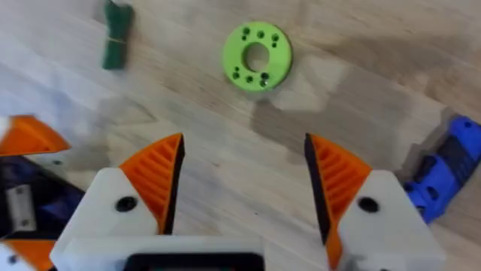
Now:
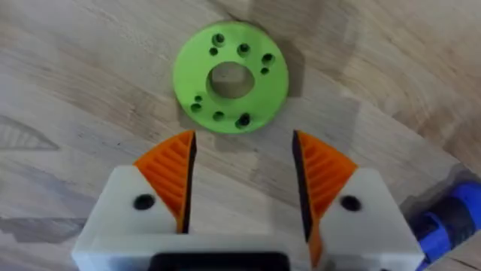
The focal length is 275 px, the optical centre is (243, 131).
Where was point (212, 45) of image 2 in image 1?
[243, 34]
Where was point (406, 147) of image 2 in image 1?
[393, 96]
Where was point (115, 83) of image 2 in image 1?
[191, 71]
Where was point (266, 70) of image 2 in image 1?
[275, 44]
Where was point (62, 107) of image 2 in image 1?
[162, 90]
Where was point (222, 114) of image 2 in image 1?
[251, 78]
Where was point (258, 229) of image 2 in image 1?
[291, 186]
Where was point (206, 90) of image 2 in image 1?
[241, 62]
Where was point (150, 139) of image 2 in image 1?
[210, 108]
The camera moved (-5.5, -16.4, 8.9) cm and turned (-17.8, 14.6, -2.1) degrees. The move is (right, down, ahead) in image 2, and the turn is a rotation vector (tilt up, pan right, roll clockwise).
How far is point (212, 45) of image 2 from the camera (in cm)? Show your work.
In image 1: (243, 34)
Lens distortion: small
With the camera's turn undone = (243, 34) rotated by (17.8, -14.6, 2.1) degrees = (170, -86)
Disparity in y = -86 - 45 = -131 px
Pixels from centre = -86 - 131 = -217 px
Depth = (focal length * move down - pixels from centre * move ahead) / disparity = (275 * (-16.4) - (-217) * 8.9) / (-131) = (-4510 - (-1931.3)) / (-131) = -2578.7 / (-131) = 19.7 cm
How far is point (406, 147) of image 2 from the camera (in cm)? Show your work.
In image 1: (393, 96)
Lens distortion: small
With the camera's turn undone = (393, 96) rotated by (17.8, -14.6, 2.1) degrees = (322, 15)
Disparity in y = 15 - 147 = -132 px
Pixels from centre = 15 - 131 = -116 px
Depth = (focal length * move down - pixels from centre * move ahead) / disparity = (275 * (-16.4) - (-116) * 8.9) / (-132) = (-4510 - (-1032.4)) / (-132) = -3477.6 / (-132) = 26.3 cm
